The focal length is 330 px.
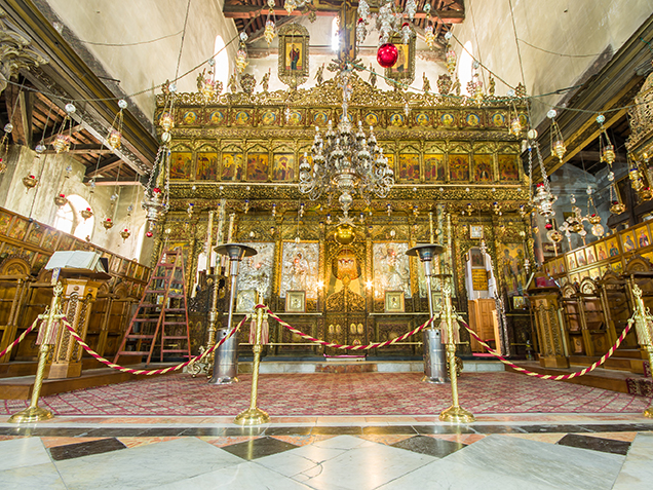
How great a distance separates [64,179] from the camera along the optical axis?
11.8 meters

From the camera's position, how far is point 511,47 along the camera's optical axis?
10471 millimetres

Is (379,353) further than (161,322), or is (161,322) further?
(379,353)

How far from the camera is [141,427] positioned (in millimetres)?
2456

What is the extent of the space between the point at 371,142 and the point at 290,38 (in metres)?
5.75

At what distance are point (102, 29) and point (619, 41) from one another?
1106cm

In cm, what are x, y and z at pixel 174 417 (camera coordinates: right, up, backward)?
(-126, -143, -277)

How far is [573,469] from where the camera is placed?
150 cm

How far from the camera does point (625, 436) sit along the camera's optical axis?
204 centimetres

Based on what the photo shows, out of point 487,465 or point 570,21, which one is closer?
point 487,465

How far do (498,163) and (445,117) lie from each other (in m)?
2.22

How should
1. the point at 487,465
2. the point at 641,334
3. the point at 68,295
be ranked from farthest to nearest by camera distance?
the point at 68,295
the point at 641,334
the point at 487,465

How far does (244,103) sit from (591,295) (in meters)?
10.5

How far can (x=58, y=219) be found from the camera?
468 inches

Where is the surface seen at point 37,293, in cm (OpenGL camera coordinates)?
(-581, -97, -684)

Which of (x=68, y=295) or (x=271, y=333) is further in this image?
(x=271, y=333)

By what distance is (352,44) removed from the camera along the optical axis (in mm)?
8741

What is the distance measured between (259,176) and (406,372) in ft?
22.8

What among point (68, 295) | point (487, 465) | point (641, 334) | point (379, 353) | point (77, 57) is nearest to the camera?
point (487, 465)

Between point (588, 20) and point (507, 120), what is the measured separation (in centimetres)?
305

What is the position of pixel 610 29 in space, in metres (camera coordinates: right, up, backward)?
(6.01, 4.56, -6.62)

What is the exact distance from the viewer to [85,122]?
8.15 m

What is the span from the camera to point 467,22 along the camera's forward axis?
13771 millimetres
